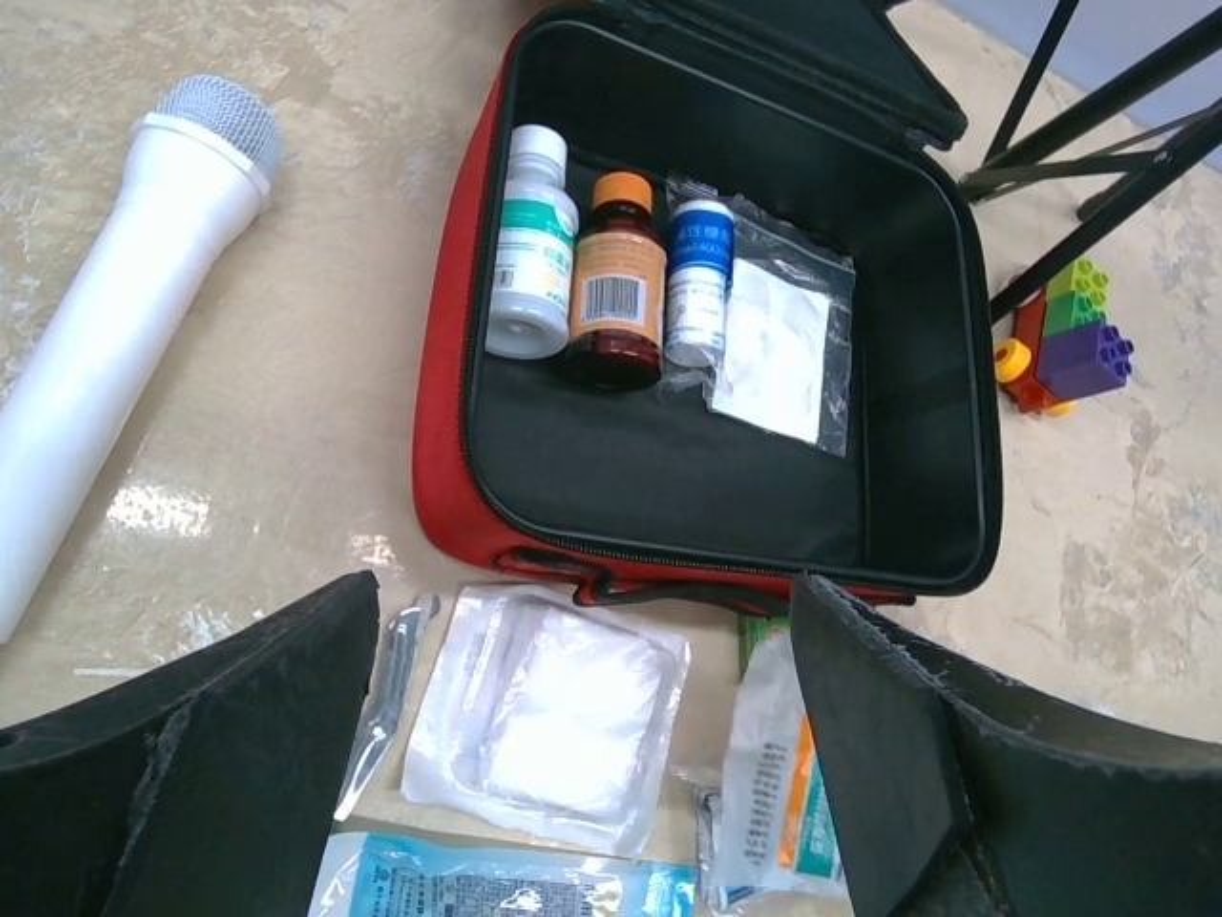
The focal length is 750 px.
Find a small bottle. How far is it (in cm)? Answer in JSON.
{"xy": [613, 352], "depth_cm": 31.6}
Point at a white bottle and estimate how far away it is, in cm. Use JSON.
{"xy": [531, 281], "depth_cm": 30.1}
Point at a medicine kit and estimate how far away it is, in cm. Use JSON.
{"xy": [642, 495], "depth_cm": 35.3}
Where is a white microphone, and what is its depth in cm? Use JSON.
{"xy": [201, 163], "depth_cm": 26.5}
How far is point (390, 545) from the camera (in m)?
0.306
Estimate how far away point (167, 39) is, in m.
0.311
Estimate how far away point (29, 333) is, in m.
0.267
